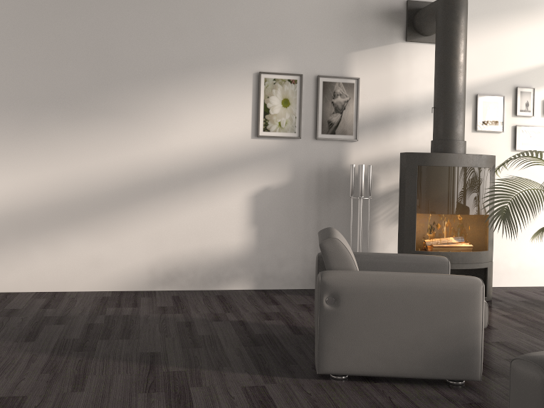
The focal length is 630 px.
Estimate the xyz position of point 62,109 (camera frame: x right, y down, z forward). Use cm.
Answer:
(-174, -79, 522)

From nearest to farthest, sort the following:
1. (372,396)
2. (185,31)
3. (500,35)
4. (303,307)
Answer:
(372,396) < (303,307) < (185,31) < (500,35)

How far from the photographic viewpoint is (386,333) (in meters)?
3.18

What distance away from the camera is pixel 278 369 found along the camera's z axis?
3.39 m

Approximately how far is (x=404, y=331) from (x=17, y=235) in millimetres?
3440

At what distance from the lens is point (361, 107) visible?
226 inches

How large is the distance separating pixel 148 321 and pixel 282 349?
1.08 metres

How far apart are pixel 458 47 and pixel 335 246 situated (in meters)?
2.69

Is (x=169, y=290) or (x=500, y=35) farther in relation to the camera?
(x=500, y=35)

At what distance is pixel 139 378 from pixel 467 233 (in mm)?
3427

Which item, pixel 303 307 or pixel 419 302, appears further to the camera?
pixel 303 307

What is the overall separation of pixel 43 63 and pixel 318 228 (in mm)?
2744

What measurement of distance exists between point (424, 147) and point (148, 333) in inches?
125

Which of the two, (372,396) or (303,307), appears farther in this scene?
(303,307)

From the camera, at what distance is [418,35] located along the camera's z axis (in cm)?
578

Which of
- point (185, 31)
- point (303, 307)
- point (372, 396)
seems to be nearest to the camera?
point (372, 396)

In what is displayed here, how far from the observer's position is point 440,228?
560 cm

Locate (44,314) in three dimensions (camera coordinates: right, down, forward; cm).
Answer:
(-160, 77, 450)

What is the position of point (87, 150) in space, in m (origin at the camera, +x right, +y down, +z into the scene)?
(-1.55, -0.45, 5.28)

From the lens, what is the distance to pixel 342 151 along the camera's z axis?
18.8ft

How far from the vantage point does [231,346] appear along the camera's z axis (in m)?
3.81

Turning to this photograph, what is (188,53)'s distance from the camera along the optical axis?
5.40 metres

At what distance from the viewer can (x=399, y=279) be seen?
3184mm
